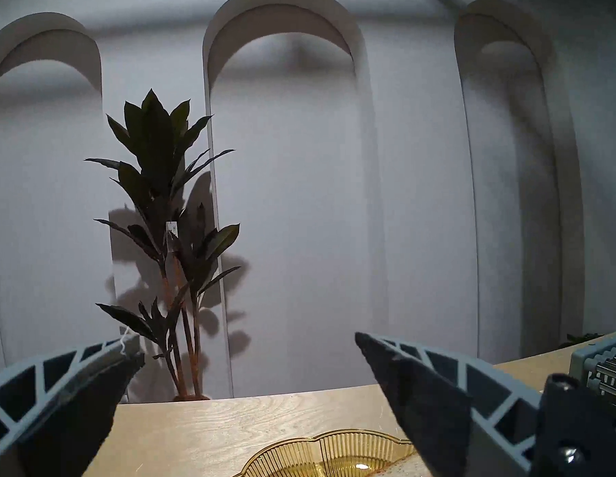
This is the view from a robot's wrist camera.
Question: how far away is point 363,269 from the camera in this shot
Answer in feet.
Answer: 5.9 feet

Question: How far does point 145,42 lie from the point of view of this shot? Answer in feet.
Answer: 4.6 feet

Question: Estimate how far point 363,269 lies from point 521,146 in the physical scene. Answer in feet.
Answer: 4.0 feet

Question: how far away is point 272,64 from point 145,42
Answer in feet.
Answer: 2.1 feet

